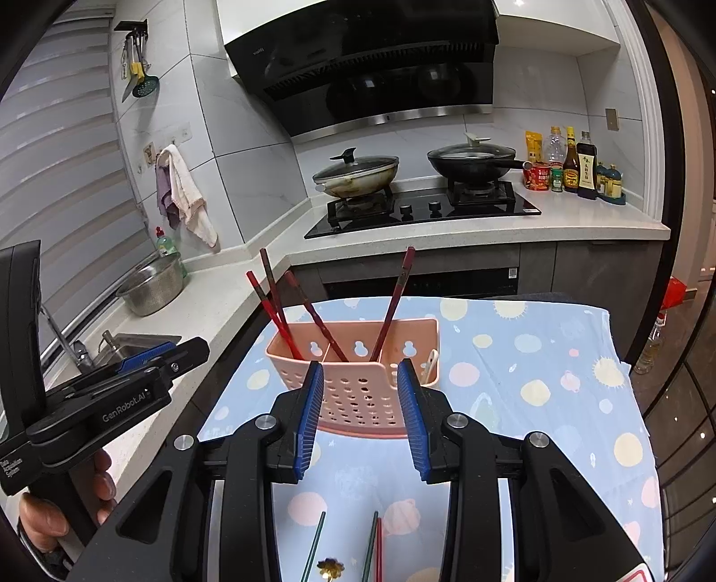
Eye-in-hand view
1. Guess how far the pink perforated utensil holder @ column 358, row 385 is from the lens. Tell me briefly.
10.7 inches from the camera.
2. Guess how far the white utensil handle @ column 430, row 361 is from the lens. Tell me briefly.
11.4 inches from the camera.
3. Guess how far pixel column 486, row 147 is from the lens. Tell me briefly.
29.7 inches from the camera.
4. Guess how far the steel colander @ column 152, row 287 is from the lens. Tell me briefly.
26.2 inches from the camera.
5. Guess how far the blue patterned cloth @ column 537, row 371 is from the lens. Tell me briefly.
13.5 inches from the camera.
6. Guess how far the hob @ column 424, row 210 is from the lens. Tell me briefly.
33.8 inches from the camera.
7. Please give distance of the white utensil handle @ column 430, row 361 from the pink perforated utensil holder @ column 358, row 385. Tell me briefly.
Straight line: 3.3 inches.
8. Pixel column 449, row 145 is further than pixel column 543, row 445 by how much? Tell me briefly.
It's 37.8 inches deeper.
